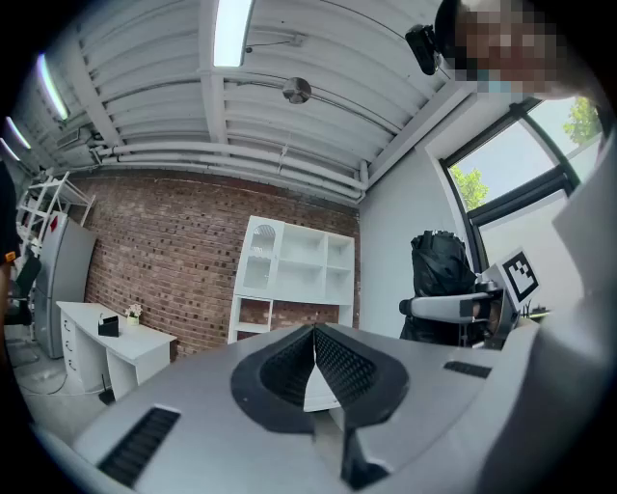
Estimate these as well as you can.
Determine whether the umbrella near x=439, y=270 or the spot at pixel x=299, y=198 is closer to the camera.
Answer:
The umbrella near x=439, y=270 sits closer.
